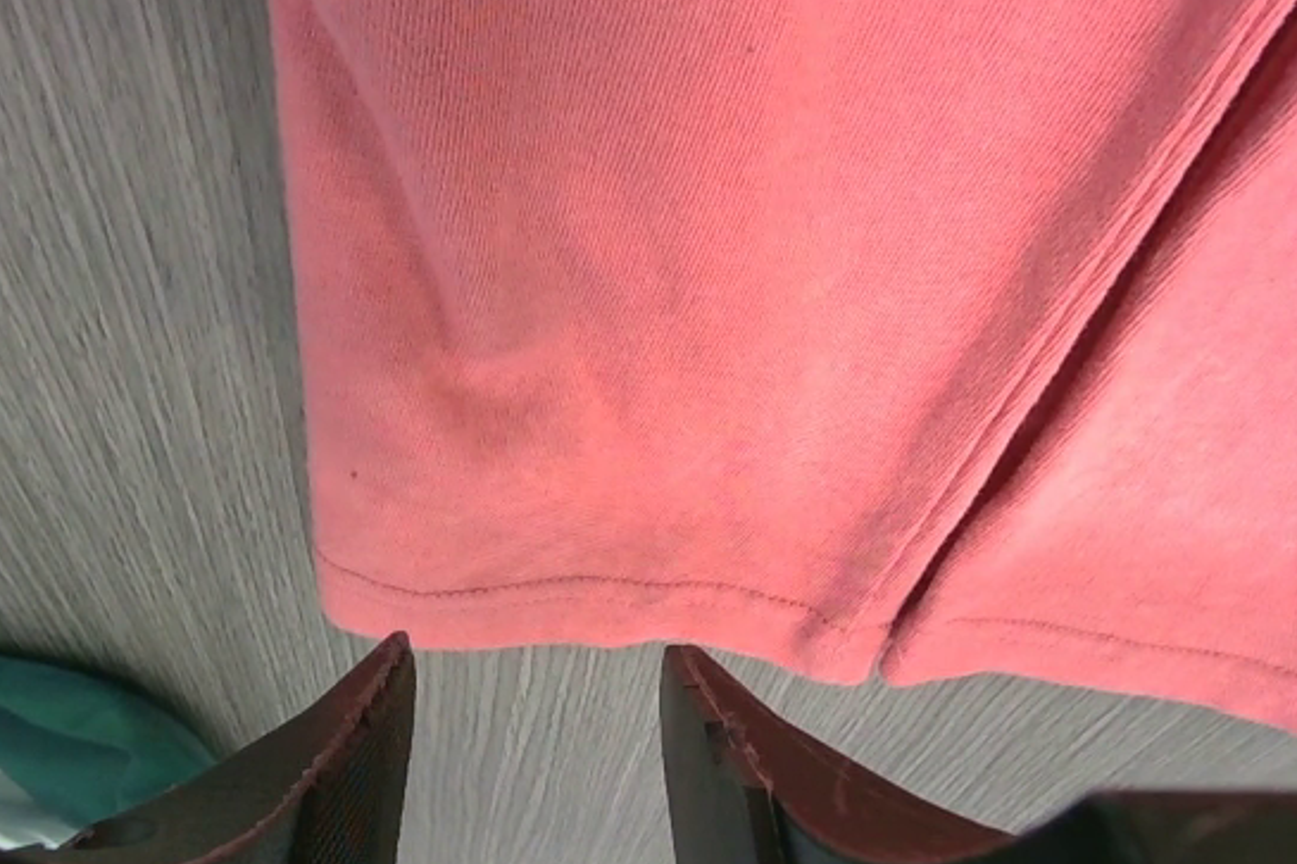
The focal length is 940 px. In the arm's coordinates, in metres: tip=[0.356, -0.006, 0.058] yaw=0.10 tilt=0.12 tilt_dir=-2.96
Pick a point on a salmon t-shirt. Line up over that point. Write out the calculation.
Salmon t-shirt: at (831, 320)
Spot straight below the gripper: (574, 461)
Gap right in the image ≈ 0.040 m
Gap up in the image ≈ 0.035 m
Image right, in the arm's axes = (cos(yaw), sin(yaw)) = (cos(0.10), sin(0.10)) = (0.995, 0.100)
Image up, in the arm's axes = (-sin(yaw), cos(yaw)) = (-0.100, 0.995)
Move = gap right × image right + gap up × image up = 0.040 × (0.995, 0.100) + 0.035 × (-0.100, 0.995) = (0.036, 0.039) m
New position = tip + move = (0.356, -0.006) + (0.036, 0.039) = (0.392, 0.033) m
Length of the move = √(0.036² + 0.039²) = 0.053 m
Already lined up (within 0.02 m)? 0.053 ≥ 0.02, so no
